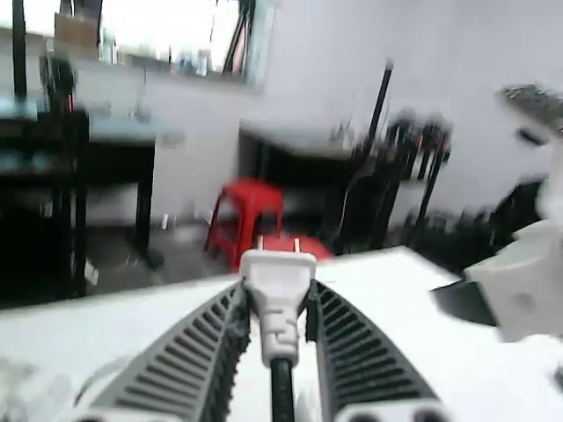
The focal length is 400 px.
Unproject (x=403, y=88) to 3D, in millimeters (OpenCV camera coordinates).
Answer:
(726, -675, 2263)

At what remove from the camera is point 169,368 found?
86mm

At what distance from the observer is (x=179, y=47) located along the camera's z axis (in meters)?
1.672

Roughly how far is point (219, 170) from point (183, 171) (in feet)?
0.593

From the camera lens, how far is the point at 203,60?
68.55 inches

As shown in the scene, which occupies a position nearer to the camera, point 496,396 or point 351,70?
point 496,396

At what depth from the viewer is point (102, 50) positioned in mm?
1527

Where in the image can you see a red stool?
(250, 212)

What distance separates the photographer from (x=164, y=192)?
1.860 m

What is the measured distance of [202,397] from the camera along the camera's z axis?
8.1 centimetres

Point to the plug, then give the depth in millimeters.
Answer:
(277, 268), 125 millimeters

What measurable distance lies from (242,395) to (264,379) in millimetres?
25

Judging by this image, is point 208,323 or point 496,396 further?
point 496,396

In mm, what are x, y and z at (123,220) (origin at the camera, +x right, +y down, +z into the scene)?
(-656, 54, 1741)

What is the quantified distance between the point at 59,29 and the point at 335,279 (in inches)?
56.51

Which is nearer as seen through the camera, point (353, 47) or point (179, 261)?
point (179, 261)

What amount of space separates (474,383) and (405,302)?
0.113 metres

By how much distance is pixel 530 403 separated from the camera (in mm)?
378

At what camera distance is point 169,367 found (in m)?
0.086
